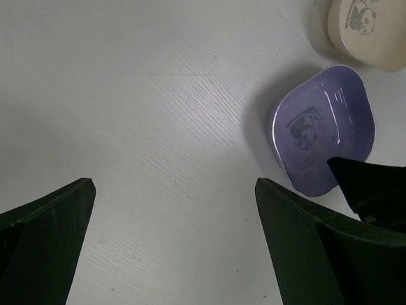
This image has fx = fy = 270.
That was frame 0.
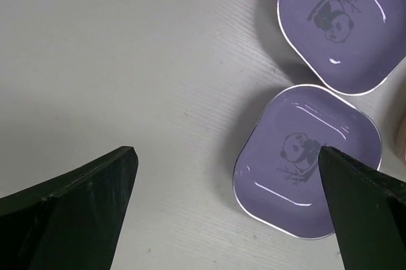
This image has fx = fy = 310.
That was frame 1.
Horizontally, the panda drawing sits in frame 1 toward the right.
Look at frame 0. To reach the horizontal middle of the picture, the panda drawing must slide left.
